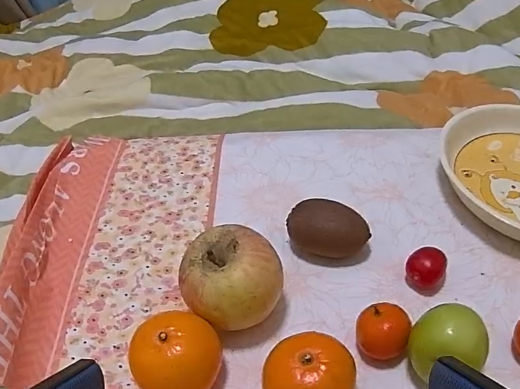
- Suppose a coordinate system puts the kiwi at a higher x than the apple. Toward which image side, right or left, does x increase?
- Right
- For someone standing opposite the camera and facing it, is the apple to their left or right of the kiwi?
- Right
